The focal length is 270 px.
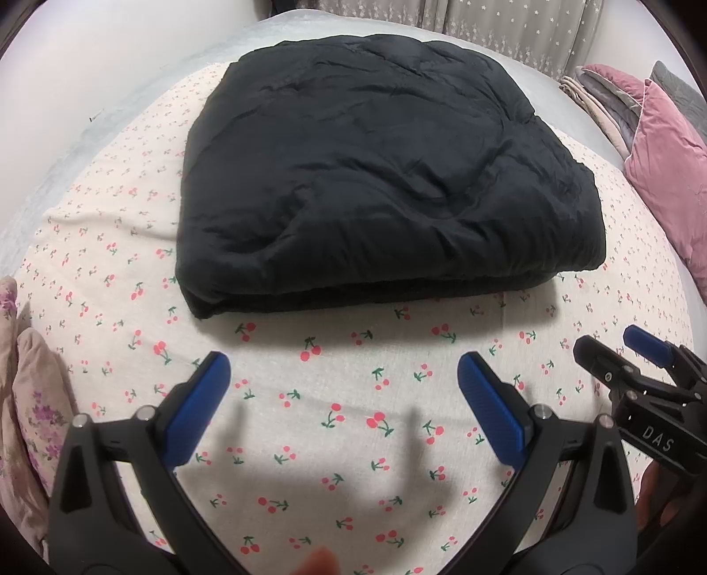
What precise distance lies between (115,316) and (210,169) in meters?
0.16

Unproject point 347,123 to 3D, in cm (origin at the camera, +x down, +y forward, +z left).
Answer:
(-9.0, 13.9, -0.3)

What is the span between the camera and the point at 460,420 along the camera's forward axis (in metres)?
0.17

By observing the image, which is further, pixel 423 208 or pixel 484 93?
pixel 484 93

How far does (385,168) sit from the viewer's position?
0.13 metres

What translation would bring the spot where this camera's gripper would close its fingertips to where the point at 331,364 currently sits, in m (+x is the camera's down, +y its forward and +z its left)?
(0.023, 0.054, 0.007)

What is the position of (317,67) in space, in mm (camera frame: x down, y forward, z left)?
(-167, 167, 19)

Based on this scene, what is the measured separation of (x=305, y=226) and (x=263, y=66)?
182 mm

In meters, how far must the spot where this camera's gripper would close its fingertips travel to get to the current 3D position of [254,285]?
0.06

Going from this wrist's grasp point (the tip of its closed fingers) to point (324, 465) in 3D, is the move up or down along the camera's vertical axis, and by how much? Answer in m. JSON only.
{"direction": "down", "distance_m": 0.087}

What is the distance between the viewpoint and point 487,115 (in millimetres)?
146

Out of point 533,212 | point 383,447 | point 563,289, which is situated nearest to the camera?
point 533,212

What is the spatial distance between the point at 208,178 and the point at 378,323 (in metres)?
0.15

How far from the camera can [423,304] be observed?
20.8 cm

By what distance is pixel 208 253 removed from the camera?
0.14 m

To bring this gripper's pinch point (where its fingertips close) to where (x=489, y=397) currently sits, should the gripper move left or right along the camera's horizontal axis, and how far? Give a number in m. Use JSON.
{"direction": "right", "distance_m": 0.052}

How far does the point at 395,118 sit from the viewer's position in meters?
0.14

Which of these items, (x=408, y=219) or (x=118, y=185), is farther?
(x=118, y=185)

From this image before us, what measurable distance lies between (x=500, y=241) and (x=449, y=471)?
159 mm

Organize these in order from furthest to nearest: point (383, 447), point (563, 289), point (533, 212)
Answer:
point (563, 289)
point (383, 447)
point (533, 212)

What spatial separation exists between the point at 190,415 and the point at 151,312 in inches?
6.21

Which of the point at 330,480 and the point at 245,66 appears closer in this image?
the point at 330,480

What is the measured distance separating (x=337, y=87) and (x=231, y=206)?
0.11 meters

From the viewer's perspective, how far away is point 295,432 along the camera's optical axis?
0.528 feet

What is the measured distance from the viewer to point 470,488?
14.2 centimetres

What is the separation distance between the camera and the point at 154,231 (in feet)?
0.70

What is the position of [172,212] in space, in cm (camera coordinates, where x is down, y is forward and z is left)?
(-6.6, 22.0, 16.3)
